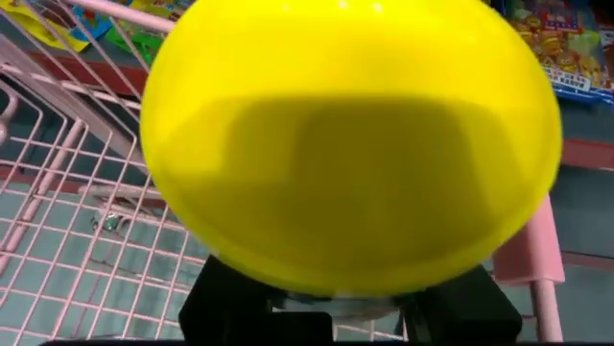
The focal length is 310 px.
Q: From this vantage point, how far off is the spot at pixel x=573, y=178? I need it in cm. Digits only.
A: 89.9
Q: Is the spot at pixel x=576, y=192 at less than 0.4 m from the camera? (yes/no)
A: no
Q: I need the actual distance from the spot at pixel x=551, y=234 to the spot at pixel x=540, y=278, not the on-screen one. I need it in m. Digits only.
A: 0.020
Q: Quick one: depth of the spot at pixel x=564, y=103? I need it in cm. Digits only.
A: 44.3
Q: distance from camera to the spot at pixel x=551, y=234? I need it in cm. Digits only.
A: 13.5
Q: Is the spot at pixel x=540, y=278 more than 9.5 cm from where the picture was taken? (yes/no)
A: yes
